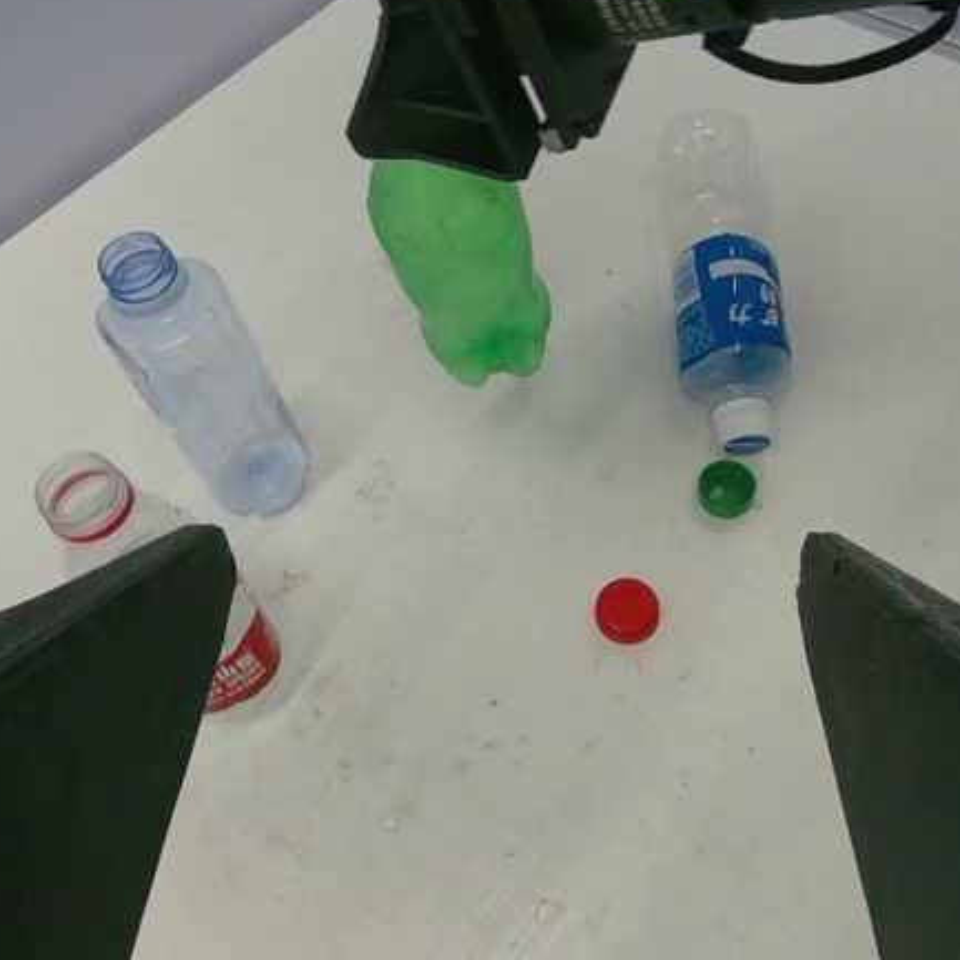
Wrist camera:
If the cap at pixel (741, 417) were pushed to the left in the image, would it end up nearer the photo's centre? yes
Is nudging the cap at pixel (741, 417) to the left in the camera frame the way to close the gap between it and the gripper? yes
In a NumPy image array indexed as img[row, col] with row 0 at the top, is the row index of the cap at pixel (741, 417) smaller than that of the green bottle at pixel (448, 216)? no
